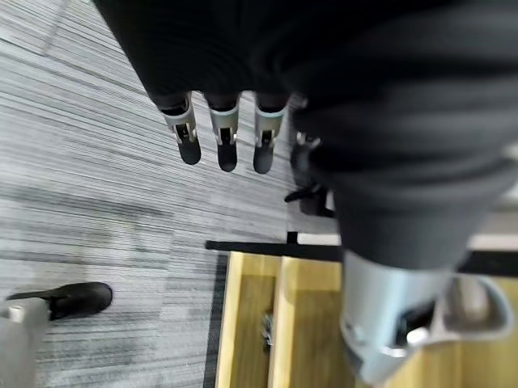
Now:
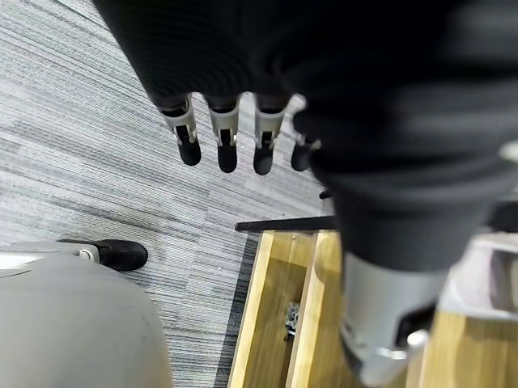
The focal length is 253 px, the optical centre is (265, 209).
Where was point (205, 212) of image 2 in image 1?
[171, 236]
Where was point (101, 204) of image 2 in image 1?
[53, 249]
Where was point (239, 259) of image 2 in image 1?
[212, 276]
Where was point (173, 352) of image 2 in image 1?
[155, 384]
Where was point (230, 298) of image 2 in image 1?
[207, 318]
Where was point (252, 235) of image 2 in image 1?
[222, 251]
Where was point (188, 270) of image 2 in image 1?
[160, 299]
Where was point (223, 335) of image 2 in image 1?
[204, 355]
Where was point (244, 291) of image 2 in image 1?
[220, 307]
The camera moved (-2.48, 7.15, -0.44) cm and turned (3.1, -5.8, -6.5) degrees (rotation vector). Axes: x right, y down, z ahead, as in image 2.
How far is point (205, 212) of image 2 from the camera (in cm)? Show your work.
Match in image 1: (171, 236)
Lens distortion: small
With the camera's turn undone = (171, 236) rotated by (-3.1, 5.8, 6.5) degrees = (196, 240)
Parallax in y = 240 - 212 = 28 px
Pixels from centre = 240 - 209 = 31 px
Depth = (focal length * move down - pixels from centre * move ahead) / parallax = (253 * 7.15 - 31 * (-0.44)) / 28 = (1808.95 - (-13.64)) / 28 = 1822.59 / 28 = 65.1 cm
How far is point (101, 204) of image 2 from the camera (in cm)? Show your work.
Match in image 1: (53, 249)
Lens distortion: small
With the camera's turn undone = (53, 249) rotated by (-3.1, 5.8, 6.5) degrees = (88, 238)
Parallax in y = 238 - 204 = 34 px
Pixels from centre = 238 - 209 = 29 px
Depth = (focal length * move down - pixels from centre * move ahead) / parallax = (253 * 7.15 - 29 * (-0.44)) / 34 = (1808.95 - (-12.76)) / 34 = 1821.71 / 34 = 53.6 cm
